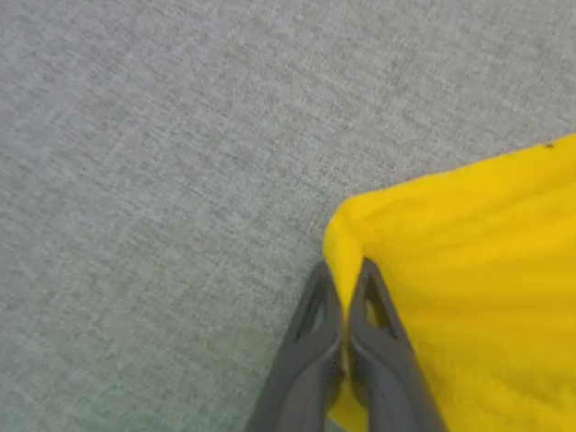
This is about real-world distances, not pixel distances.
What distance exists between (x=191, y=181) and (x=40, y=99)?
0.04 meters

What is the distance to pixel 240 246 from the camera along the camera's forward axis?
0.10 meters

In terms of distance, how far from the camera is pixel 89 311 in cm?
10.1

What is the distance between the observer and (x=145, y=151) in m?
0.11

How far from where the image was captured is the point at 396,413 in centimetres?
6.5

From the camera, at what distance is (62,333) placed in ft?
0.33

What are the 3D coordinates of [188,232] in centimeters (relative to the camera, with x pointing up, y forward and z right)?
(-0.4, 10.5, -2.2)

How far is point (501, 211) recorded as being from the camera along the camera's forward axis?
10.9 centimetres

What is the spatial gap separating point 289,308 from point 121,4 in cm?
9.3

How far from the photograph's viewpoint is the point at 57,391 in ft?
0.32

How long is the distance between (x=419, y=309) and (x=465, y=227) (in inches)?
0.94

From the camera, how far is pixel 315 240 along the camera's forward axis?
0.10 meters

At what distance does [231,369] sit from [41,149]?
0.230 ft

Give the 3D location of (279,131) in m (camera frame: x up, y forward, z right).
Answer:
(0.021, 0.112, -0.002)

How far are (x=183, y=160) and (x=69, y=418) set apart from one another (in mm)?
61

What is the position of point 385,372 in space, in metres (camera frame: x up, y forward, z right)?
(-0.026, 0.073, 0.016)

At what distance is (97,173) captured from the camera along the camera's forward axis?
111 millimetres

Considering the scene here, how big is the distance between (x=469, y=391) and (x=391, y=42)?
8.9 cm
